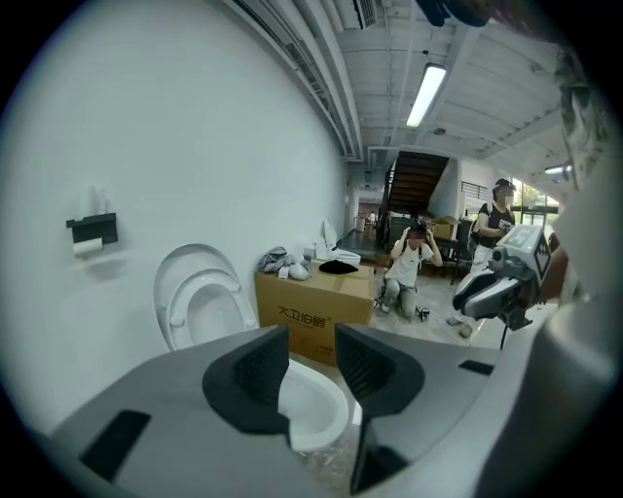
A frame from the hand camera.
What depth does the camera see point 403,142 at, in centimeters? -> 253.9 cm.
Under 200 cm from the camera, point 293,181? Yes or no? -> Yes.
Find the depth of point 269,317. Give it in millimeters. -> 1099 mm.
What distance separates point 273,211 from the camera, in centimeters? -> 119.0 cm.
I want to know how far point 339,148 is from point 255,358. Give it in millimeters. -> 3975 mm.
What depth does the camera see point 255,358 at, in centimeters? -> 7.2 cm.
